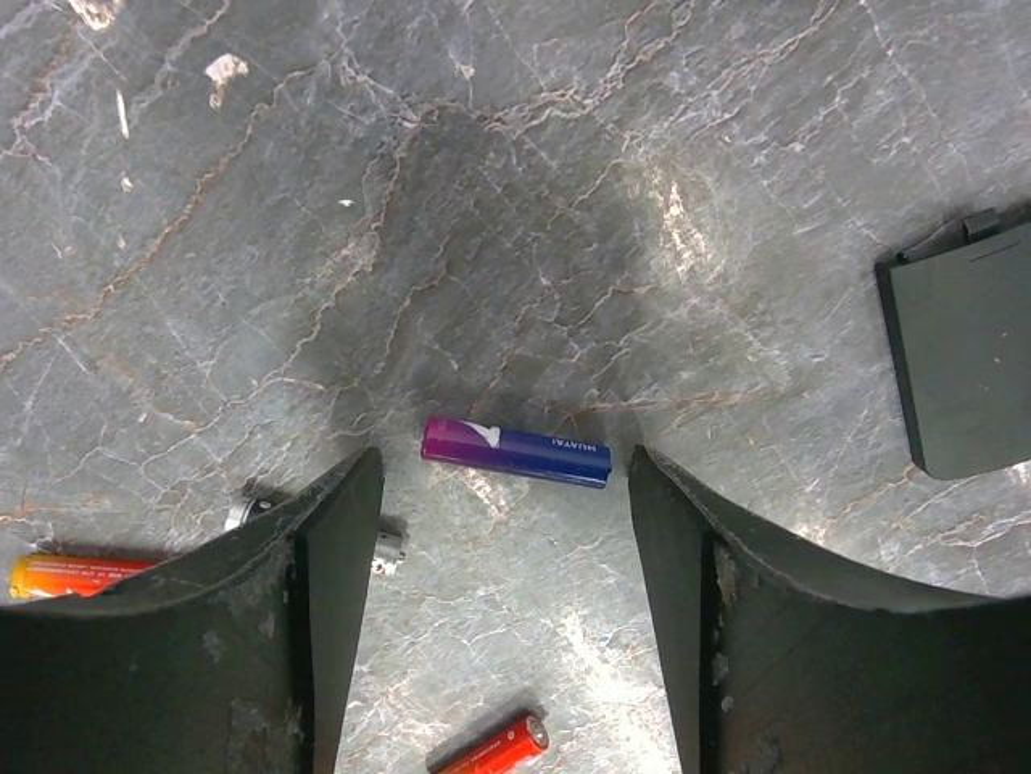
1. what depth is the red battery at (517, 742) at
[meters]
Approx. 0.177 meters.
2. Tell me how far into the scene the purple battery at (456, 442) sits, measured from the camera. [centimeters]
Approx. 14.3 centimeters.
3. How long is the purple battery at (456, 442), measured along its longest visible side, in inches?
Approx. 1.7 inches.
